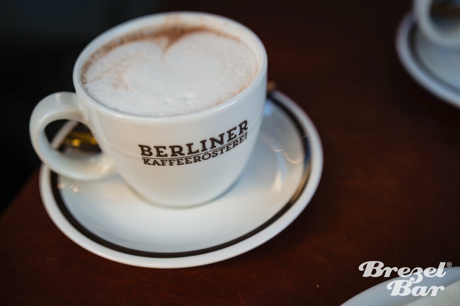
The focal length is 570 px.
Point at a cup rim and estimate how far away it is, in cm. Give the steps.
Location: (173, 117)
Opposite edges: (72, 73), (266, 71)
Size in pixels = √((266 - 72)² + (73 - 71)²) = 194 px
Physical size ≈ 9.5 cm
Distance = focal length · physical size / size in pixels = 570 · 9.5 / 194 = 27.9 cm
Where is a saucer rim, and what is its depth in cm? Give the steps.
Location: (219, 251)
Opposite edges: (72, 240), (320, 173)
Size in pixels = √((320 - 72)² + (240 - 173)²) = 257 px
Physical size ≈ 12.9 cm
Distance = focal length · physical size / size in pixels = 570 · 12.9 / 257 = 28.6 cm
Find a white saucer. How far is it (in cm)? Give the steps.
Location: (201, 224)
Opposite edges: (65, 233), (320, 169)
Size in pixels = √((320 - 65)² + (233 - 169)²) = 263 px
Physical size ≈ 14.1 cm
Distance = focal length · physical size / size in pixels = 570 · 14.1 / 263 = 30.6 cm
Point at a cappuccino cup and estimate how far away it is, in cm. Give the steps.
Location: (163, 107)
Opposite edges: (35, 147), (265, 74)
Size in pixels = √((265 - 35)² + (147 - 74)²) = 241 px
Physical size ≈ 12.4 cm
Distance = focal length · physical size / size in pixels = 570 · 12.4 / 241 = 29.3 cm
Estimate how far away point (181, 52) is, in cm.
31.3
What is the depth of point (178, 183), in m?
0.291
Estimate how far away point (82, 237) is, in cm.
28.2
